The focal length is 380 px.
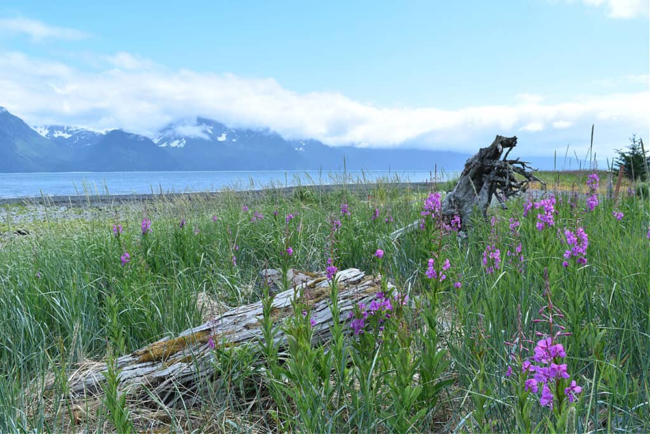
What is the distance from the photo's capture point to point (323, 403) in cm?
168

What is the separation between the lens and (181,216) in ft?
20.9

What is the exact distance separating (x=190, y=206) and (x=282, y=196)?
1992 mm

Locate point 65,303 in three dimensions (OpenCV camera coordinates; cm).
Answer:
(-228, 76, 337)

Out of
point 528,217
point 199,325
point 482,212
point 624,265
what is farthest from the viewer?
point 482,212

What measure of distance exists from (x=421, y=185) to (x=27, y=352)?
19.4 m

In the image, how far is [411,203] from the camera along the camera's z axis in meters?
6.64

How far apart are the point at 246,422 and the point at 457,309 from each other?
1.31 m

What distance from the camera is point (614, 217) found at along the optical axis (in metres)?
4.03

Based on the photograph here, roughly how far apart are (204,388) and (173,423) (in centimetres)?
52

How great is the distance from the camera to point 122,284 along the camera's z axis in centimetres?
354

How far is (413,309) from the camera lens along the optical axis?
2.46m

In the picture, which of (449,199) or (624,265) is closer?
(624,265)

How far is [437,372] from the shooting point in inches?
60.2

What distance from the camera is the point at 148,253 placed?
4.47 m

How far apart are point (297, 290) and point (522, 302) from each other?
1.40 m

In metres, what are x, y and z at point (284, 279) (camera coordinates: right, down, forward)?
(-0.29, 0.46, 2.79)

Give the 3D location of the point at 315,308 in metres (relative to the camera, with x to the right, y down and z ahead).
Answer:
(-0.07, 0.62, 2.59)

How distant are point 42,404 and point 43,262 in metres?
2.62

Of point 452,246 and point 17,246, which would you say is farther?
point 17,246

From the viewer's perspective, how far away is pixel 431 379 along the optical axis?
154 cm

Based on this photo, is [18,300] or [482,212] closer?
[18,300]

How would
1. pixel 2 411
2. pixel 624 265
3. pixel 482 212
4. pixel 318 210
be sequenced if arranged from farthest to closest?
1. pixel 318 210
2. pixel 482 212
3. pixel 624 265
4. pixel 2 411
